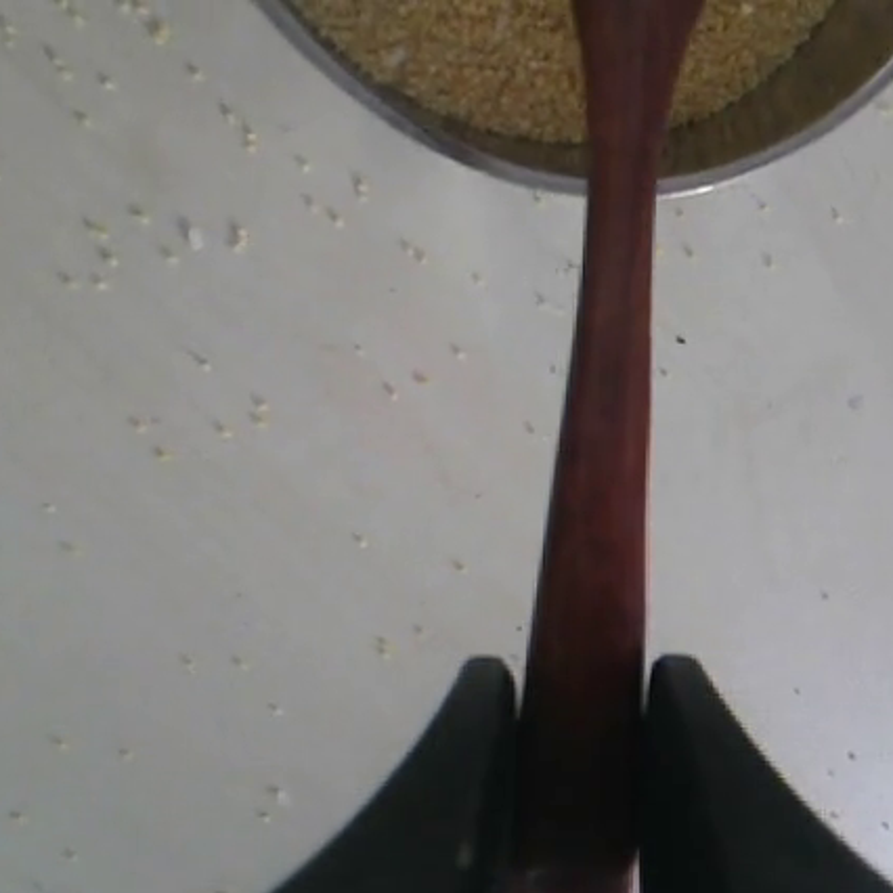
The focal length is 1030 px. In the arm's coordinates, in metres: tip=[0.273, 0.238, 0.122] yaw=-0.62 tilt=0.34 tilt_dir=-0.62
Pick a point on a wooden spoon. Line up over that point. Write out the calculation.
Wooden spoon: pixel (600, 420)
Where the gripper would land: (580, 732)
Error right in the picture ≈ 0.002 m
Error up in the picture ≈ 0.037 m
Picture right, in the arm's axes = (cos(yaw), sin(yaw)) = (cos(-0.62), sin(-0.62)) = (0.814, -0.581)
Picture up, in the arm's axes = (-sin(yaw), cos(yaw)) = (0.581, 0.814)
Move = error right · picture right + error up · picture up = 0.002 · (0.814, -0.581) + 0.037 · (0.581, 0.814) = (0.023, 0.029) m
Target = tip + move = (0.273, 0.238) + (0.023, 0.029) = (0.296, 0.267) m
Distance to move = √(0.023² + 0.029²) = 0.037 m
Lined up before the move (within 0.02 m)? 0.037 ≥ 0.02, so no
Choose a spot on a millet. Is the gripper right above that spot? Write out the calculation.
Millet: pixel (487, 51)
Where the gripper would land: (580, 732)
Error right in the picture ≈ 0.010 m (measured in the arm's xy plane; from this camera angle, the point appears left of the landing spot)
Error up in the picture ≈ 0.075 m
Picture right, in the arm's axes = (cos(yaw), sin(yaw)) = (cos(-0.62), sin(-0.62)) = (0.814, -0.581)
Picture up, in the arm's axes = (-sin(yaw), cos(yaw)) = (0.581, 0.814)
Move = error right · picture right + error up · picture up = 0.010 · (0.814, -0.581) + 0.075 · (0.581, 0.814) = (0.052, 0.055) m
Target = tip + move = (0.273, 0.238) + (0.052, 0.055) = (0.325, 0.293) m
Distance to move = √(0.052² + 0.055²) = 0.076 m
Lined up (within 0.02 m)? 0.076 ≥ 0.02, so no
